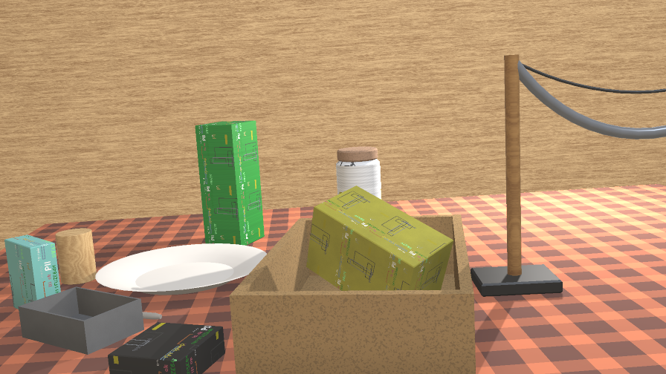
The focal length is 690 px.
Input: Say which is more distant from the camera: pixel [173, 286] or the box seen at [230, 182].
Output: The box seen at [230, 182]
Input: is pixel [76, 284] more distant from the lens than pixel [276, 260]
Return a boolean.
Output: True
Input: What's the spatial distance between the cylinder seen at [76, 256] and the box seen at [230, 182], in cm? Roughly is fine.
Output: 24 cm
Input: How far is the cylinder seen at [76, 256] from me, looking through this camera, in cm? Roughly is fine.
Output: 89 cm
